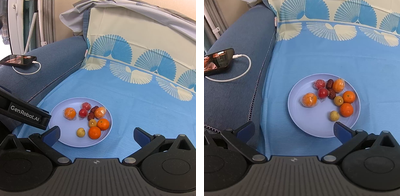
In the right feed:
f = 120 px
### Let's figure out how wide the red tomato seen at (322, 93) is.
29 millimetres

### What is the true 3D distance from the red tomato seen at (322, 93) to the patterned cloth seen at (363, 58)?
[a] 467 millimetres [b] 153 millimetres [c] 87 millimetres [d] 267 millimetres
d

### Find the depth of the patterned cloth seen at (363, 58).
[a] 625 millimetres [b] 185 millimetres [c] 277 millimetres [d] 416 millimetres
d

